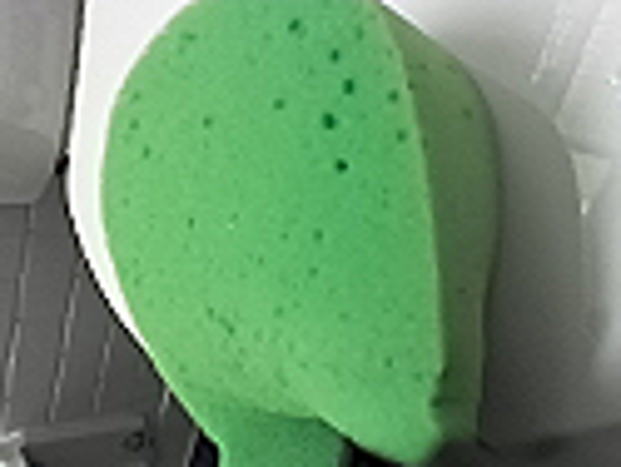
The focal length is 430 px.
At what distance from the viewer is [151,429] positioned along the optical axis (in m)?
0.989

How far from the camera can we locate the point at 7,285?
2.273 ft

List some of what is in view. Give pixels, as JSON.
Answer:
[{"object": "bright green sponge", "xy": [285, 226]}]

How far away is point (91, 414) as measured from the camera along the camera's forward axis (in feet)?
2.895

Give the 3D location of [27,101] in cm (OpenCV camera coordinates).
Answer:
(-28.7, -13.4, 44.3)

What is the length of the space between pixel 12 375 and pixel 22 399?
0.060 metres

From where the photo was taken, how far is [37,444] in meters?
0.792

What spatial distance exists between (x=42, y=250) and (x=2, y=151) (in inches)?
11.62

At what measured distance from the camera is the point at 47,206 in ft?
2.244

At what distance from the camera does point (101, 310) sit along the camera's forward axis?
31.83 inches

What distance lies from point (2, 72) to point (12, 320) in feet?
1.527

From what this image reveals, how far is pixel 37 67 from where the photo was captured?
43.2 centimetres

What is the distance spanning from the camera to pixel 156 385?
956 millimetres

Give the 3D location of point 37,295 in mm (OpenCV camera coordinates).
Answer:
(-456, 104, 727)

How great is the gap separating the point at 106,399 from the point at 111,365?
8.6 cm
